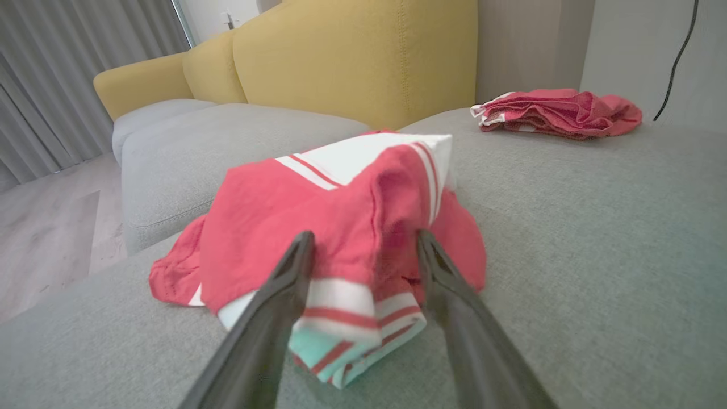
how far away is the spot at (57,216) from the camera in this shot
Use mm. approximately 1465 mm
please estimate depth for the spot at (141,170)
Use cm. approximately 61.8 cm
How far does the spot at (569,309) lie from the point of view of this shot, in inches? approximately 5.8 in
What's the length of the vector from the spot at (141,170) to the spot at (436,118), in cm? approximately 65.7 cm
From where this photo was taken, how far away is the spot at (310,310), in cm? approximately 9.5 cm
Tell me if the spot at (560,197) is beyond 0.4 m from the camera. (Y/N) N
